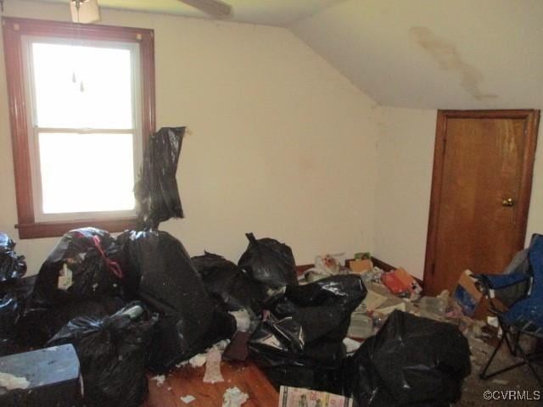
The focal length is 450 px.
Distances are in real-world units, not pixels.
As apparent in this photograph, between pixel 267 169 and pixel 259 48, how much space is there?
95 centimetres

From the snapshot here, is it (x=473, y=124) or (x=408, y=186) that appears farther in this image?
(x=408, y=186)

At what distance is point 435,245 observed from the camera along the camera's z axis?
3.50 metres

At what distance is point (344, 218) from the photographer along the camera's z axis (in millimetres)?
4098

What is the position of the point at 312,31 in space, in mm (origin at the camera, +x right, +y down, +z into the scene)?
(308, -1285, 3352)

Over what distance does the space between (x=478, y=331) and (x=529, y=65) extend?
5.53 feet

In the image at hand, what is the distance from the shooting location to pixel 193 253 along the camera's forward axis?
3.61 meters

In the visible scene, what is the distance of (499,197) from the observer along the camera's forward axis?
293cm

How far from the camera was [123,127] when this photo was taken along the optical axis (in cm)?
328

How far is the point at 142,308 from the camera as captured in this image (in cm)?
234

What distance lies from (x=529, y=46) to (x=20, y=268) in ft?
9.82

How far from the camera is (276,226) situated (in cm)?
386

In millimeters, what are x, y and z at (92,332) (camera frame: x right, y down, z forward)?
(-808, 583, 2018)

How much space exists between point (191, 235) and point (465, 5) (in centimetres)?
244

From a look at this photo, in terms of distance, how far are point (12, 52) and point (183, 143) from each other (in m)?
1.24

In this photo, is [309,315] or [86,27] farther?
[86,27]

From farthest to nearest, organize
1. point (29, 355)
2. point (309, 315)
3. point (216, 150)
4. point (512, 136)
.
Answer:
point (216, 150) → point (512, 136) → point (309, 315) → point (29, 355)

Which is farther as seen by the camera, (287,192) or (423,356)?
(287,192)

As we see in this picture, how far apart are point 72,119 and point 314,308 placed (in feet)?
7.03

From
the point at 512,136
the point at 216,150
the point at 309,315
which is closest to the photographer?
the point at 309,315

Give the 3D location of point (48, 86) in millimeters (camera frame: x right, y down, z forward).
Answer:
(-1520, -796, 3057)

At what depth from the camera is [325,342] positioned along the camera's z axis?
2225 mm

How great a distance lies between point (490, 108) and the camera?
2.96m
